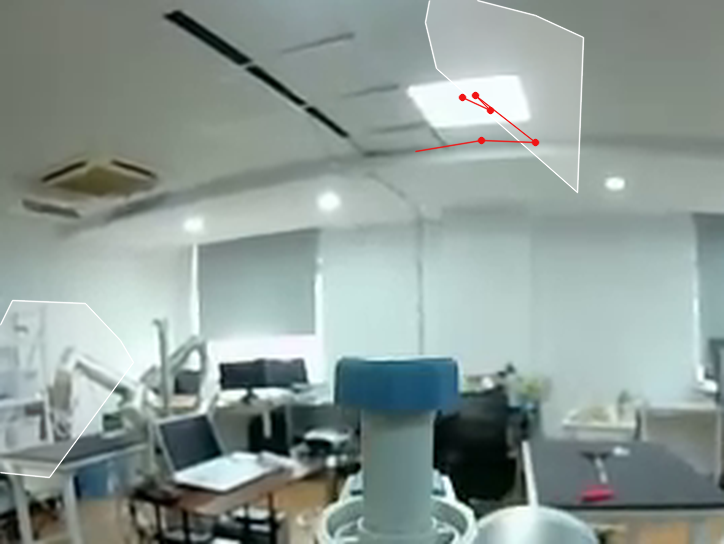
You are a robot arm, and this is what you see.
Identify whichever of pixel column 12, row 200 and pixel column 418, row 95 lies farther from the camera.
Pixel column 12, row 200.
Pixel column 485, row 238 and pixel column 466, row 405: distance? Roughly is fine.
About 238 centimeters.
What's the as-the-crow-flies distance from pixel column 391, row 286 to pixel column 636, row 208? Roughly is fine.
About 249 centimeters.
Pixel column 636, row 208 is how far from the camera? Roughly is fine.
About 488 centimeters.
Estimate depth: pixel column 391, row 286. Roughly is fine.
About 568 centimeters.
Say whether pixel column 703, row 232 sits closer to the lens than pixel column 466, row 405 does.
No.
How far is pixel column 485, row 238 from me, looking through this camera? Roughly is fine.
About 529 centimeters.
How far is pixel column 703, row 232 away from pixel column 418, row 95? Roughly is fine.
About 337 centimeters.
